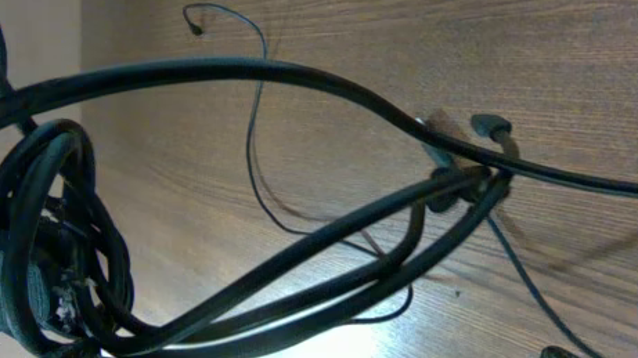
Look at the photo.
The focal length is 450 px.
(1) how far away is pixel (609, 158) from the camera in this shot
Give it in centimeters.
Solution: Maybe 22.6 cm.
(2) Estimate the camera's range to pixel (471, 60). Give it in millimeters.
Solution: Maybe 279 mm.
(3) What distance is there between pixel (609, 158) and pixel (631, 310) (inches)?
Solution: Around 3.0 in.
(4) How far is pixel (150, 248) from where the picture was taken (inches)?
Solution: Maybe 24.8 in.
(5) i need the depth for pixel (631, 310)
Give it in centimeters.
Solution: Roughly 21.8 cm from the viewpoint.
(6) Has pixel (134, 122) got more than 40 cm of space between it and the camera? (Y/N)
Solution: Y.
